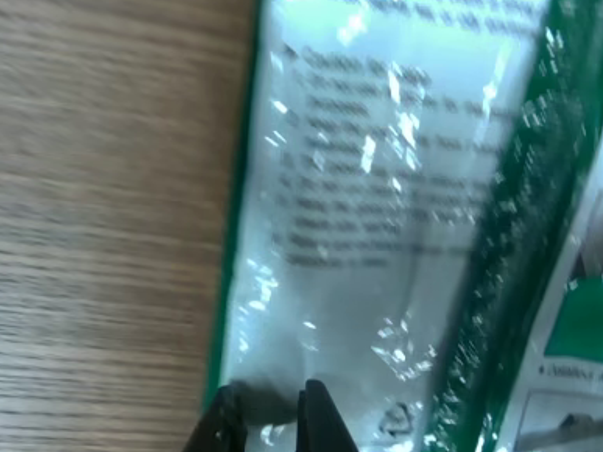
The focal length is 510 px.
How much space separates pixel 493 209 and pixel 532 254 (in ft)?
0.045

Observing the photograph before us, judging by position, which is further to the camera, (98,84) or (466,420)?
(466,420)

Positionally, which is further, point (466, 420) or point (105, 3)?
point (466, 420)

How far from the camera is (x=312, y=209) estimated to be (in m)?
0.095

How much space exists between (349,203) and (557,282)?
1.95 inches

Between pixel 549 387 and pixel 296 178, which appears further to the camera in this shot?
pixel 549 387

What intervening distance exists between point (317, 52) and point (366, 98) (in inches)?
0.48

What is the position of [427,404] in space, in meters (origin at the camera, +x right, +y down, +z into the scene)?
(0.027, 0.039, 0.110)

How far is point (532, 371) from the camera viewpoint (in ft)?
0.371

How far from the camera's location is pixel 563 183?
0.105 metres

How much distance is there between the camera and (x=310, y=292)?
98 millimetres

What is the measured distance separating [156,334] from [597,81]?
104mm

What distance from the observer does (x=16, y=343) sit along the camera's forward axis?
0.333ft

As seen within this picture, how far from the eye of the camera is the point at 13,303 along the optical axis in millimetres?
99

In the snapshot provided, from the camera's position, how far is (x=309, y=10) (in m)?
0.089

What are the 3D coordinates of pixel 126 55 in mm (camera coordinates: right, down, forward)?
(-33, -32, 93)

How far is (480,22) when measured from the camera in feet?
0.307

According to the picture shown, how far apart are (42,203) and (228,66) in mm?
45

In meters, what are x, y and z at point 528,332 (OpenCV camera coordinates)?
(0.049, 0.023, 0.111)

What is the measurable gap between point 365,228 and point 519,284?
0.122 feet

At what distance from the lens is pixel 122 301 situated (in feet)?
0.341
